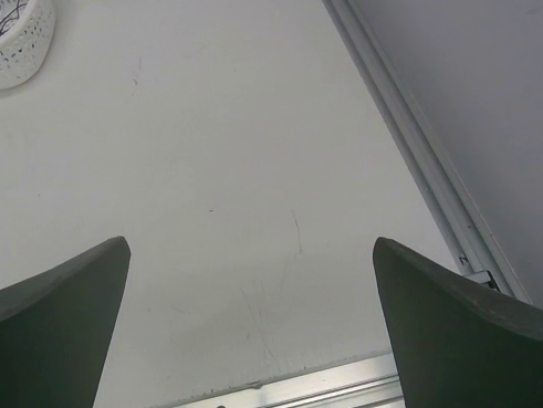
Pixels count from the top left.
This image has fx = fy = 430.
Question: depth check: point 492,351 vs point 244,355, which is farther
Answer: point 244,355

Question: How far back from point 101,291 is point 223,303 along the optical axis?
Answer: 29 centimetres

Question: Find the depth of point 425,384.
Answer: 11 centimetres

Question: Depth to point 533,206, please.
Answer: 40 centimetres

Question: From where this photo was taken, how far away is point 135,190?
Answer: 49 centimetres

Question: Please determine how far apart point 135,190 and point 101,291 are.
Answer: 39 centimetres

Question: dist point 492,351 to point 223,303?
Answer: 36 centimetres

